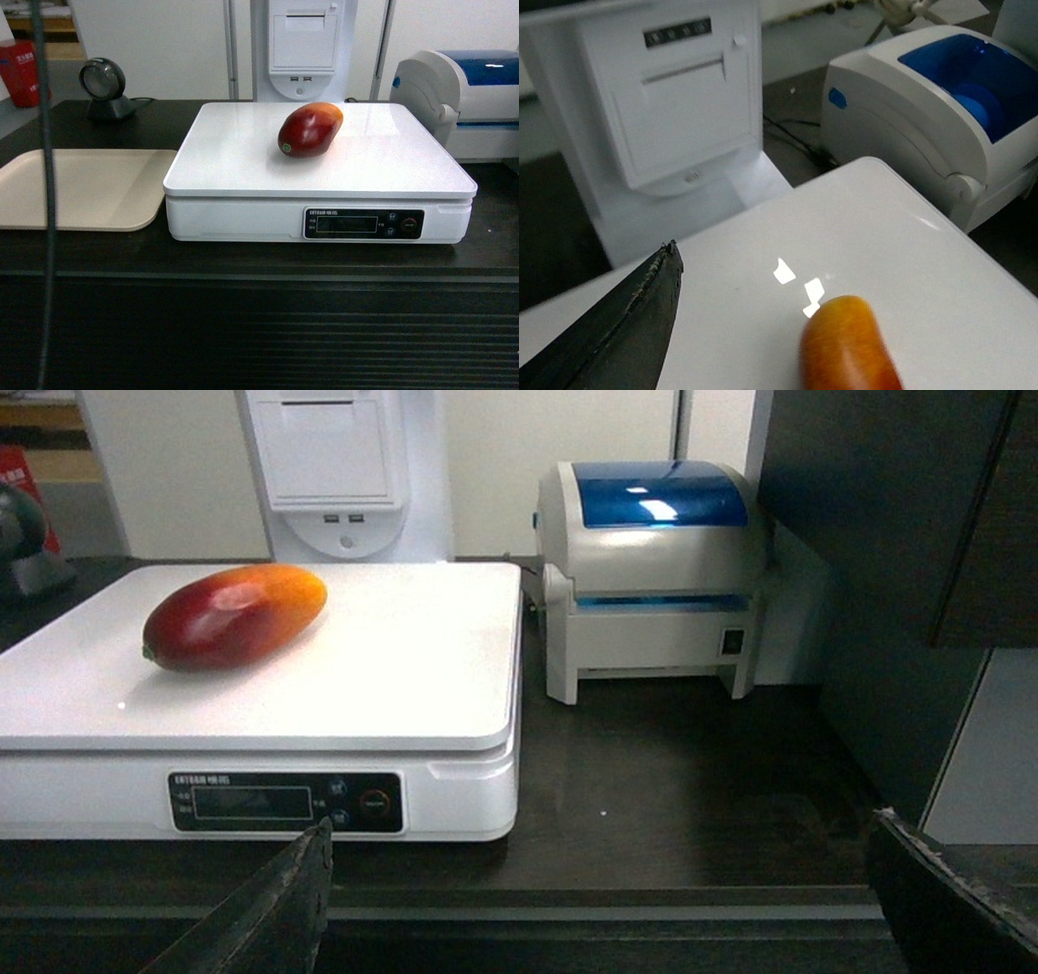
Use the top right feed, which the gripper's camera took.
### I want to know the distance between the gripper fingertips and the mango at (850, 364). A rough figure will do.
7in.

